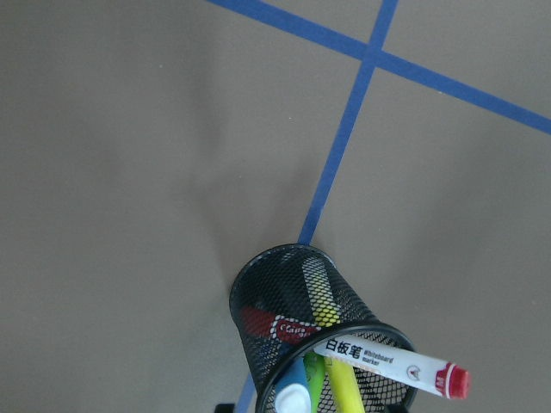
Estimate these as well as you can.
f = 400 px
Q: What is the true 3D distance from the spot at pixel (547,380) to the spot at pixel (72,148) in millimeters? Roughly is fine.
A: 500 millimeters.
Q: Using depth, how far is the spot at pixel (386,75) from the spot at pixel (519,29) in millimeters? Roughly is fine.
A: 102 millimeters.
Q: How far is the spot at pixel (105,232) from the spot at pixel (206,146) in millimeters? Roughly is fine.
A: 80 millimeters.
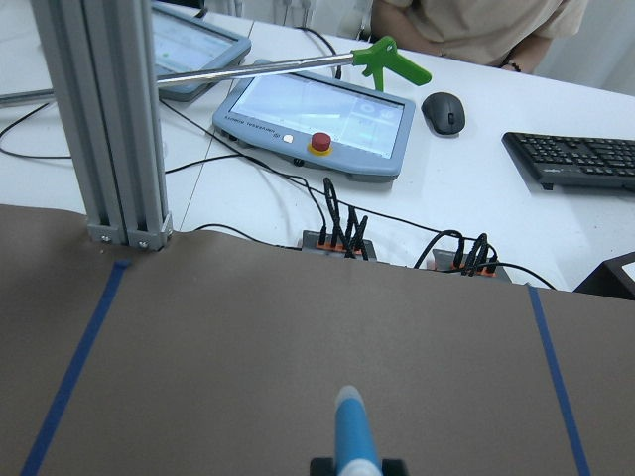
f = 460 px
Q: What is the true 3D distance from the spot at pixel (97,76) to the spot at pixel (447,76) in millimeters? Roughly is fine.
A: 824 millimeters.
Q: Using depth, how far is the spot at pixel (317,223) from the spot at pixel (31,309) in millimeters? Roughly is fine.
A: 359 millimeters.
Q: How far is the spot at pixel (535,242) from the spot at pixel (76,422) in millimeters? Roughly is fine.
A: 619 millimeters.
